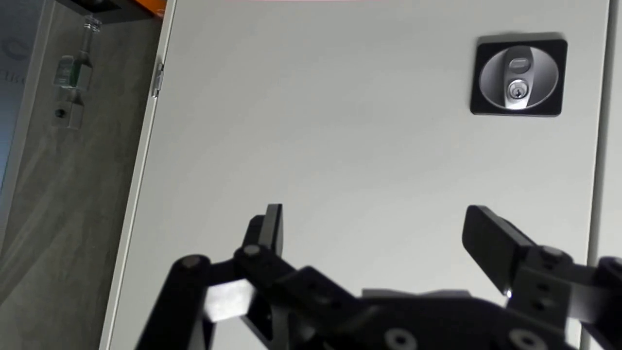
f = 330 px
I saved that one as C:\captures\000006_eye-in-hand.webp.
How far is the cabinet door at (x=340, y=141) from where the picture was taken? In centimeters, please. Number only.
44.1
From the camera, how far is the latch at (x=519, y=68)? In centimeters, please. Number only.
35.9
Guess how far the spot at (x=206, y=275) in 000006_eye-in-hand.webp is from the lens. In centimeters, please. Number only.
10.3
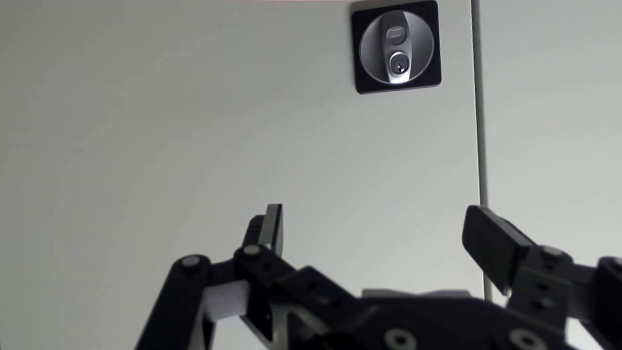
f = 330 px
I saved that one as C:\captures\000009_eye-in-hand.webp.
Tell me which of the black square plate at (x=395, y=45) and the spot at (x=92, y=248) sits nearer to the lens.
black square plate at (x=395, y=45)
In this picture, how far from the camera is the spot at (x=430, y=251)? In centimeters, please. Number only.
35.9
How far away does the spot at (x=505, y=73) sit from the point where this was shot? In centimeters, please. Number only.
33.4
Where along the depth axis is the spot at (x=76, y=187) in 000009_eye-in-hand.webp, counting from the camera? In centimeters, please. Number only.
41.1
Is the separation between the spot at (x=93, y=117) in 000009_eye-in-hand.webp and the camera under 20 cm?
no
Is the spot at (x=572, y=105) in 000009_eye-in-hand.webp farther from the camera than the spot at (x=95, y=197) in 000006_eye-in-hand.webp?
no
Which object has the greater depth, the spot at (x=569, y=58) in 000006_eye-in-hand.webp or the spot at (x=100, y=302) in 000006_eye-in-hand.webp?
spot at (x=100, y=302) in 000006_eye-in-hand.webp
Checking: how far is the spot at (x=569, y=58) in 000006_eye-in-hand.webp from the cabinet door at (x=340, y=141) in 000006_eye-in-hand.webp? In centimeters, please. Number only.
26.2
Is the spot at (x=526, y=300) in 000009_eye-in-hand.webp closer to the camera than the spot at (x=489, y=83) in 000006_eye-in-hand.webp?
yes
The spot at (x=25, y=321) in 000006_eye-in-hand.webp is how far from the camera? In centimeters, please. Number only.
112.3
